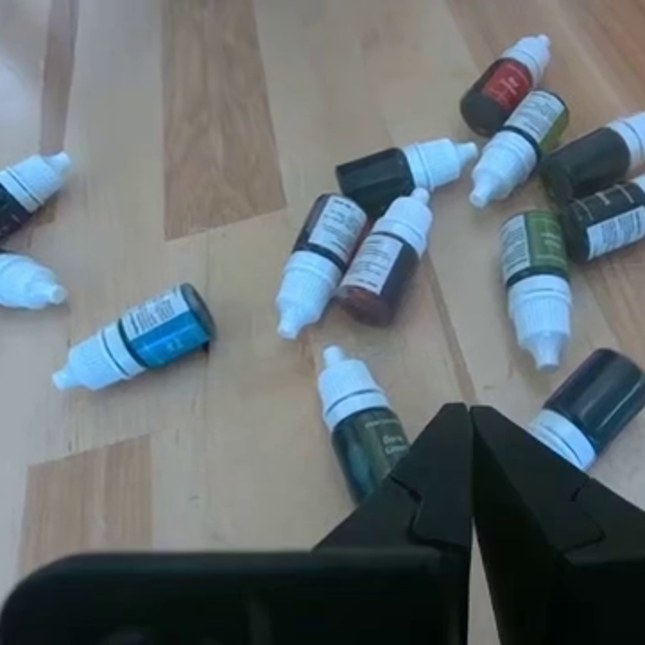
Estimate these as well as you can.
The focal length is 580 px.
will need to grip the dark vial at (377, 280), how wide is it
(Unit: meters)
0.018 meters
